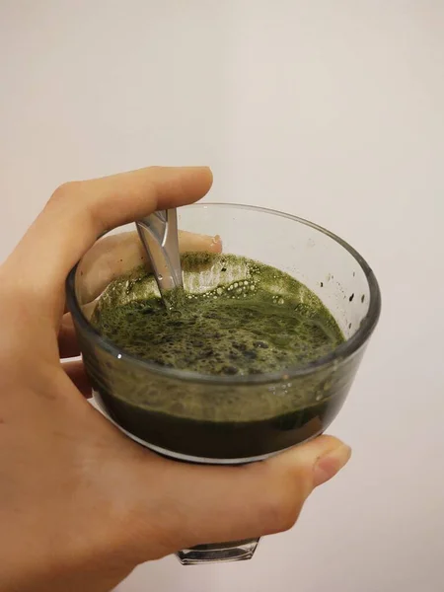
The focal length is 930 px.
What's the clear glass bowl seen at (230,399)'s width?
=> 8.6cm.
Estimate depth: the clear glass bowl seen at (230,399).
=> 25.7cm.
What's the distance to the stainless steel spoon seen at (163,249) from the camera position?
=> 32.9cm.
